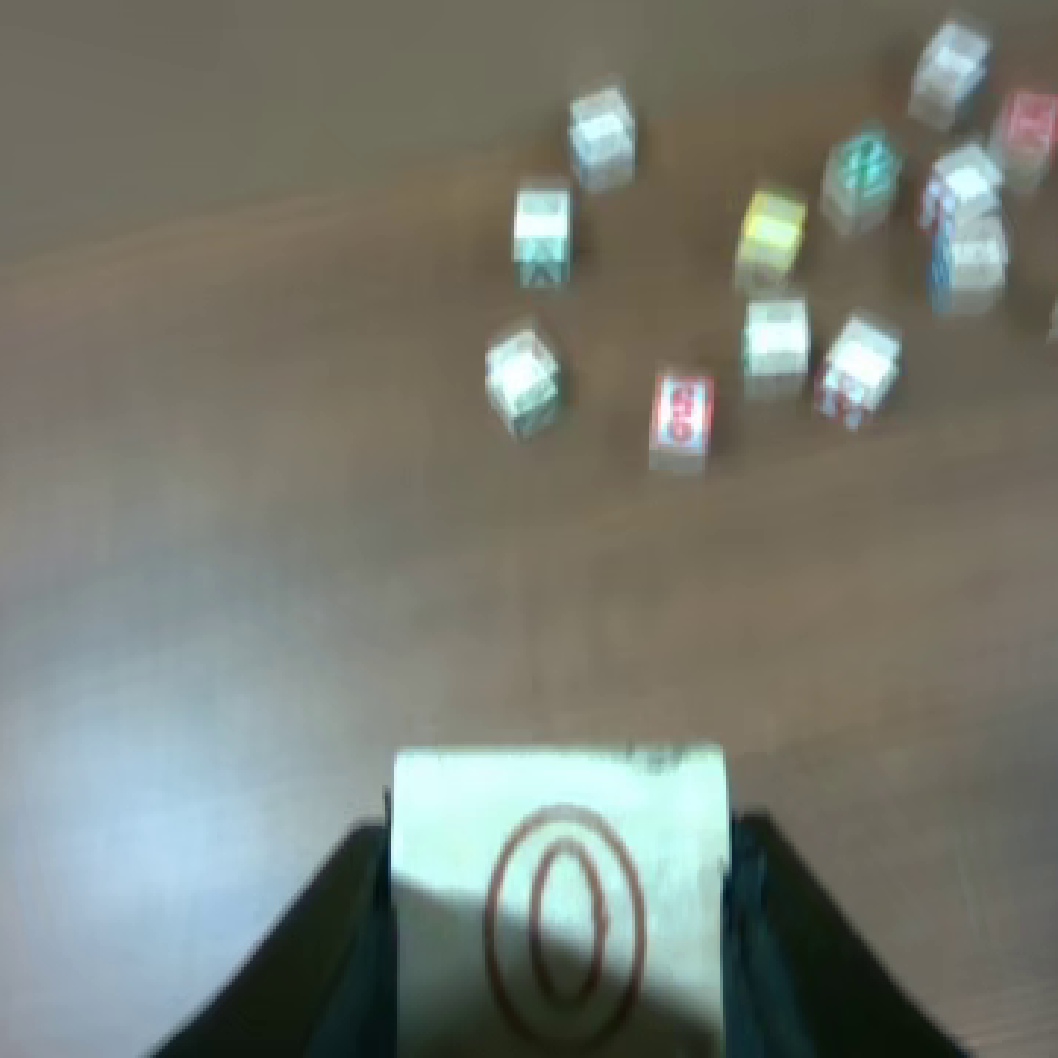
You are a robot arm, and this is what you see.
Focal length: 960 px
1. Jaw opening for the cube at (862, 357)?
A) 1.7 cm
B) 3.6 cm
B
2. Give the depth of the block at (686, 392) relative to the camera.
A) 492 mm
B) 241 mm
A
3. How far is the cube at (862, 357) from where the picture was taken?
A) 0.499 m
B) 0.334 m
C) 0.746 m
A
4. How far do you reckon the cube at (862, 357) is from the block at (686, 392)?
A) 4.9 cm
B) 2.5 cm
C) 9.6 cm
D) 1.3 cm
C
